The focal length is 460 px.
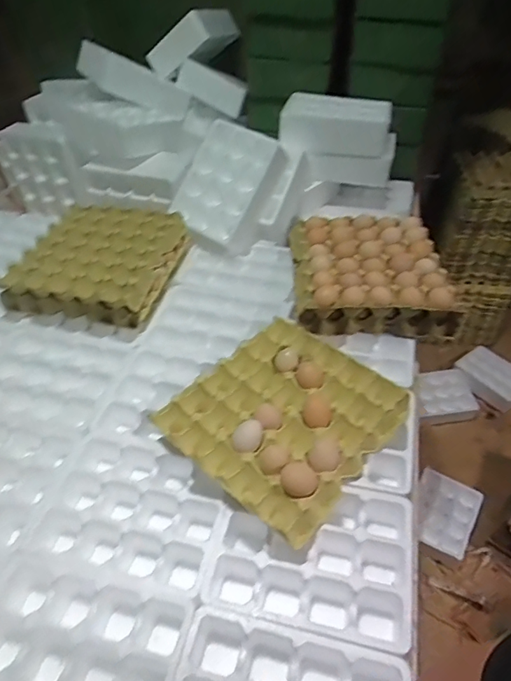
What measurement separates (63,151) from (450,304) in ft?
3.221

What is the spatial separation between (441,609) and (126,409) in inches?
44.61

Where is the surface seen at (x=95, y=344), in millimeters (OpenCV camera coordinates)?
(-298, 7, 857)

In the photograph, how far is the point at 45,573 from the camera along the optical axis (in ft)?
1.904

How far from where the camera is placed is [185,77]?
1.320 metres

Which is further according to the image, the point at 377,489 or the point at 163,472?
the point at 163,472

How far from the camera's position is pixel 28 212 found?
51.48 inches

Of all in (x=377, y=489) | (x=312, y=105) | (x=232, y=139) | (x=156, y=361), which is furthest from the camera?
(x=312, y=105)

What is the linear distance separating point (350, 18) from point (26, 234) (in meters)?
0.942

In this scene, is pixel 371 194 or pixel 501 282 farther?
pixel 501 282

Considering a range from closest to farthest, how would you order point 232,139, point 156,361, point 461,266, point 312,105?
1. point 156,361
2. point 232,139
3. point 312,105
4. point 461,266

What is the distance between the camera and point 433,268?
0.861 metres

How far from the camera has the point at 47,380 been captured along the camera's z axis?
0.812 meters

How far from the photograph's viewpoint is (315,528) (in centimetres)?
58.7

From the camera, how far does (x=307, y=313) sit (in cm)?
81.7

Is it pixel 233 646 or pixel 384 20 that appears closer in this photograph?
pixel 233 646

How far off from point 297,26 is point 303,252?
0.666 metres

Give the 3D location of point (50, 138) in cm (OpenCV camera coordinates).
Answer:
(-50.7, -50.0, 114.6)

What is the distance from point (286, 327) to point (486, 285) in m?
1.604

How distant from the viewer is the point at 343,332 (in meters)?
0.850

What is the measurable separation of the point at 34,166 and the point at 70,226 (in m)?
0.329

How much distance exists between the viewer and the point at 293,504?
57.6cm

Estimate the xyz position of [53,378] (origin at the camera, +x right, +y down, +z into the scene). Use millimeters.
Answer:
(-357, 68, 817)
